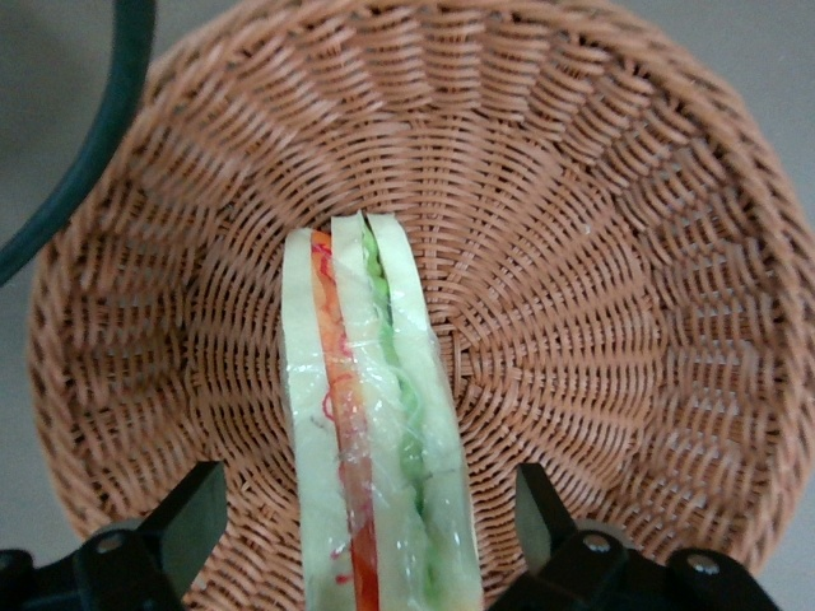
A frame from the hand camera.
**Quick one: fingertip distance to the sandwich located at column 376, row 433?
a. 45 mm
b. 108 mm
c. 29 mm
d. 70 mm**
c

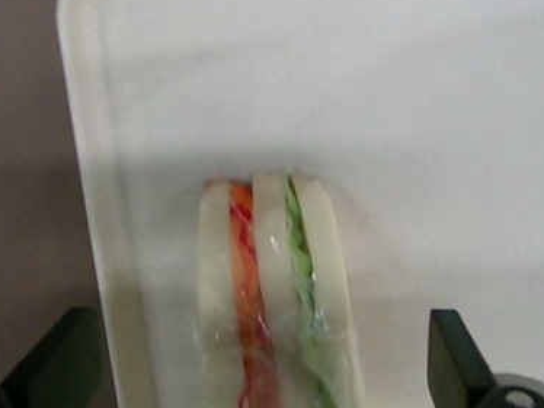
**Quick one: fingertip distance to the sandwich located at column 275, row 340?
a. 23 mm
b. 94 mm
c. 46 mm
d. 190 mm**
a

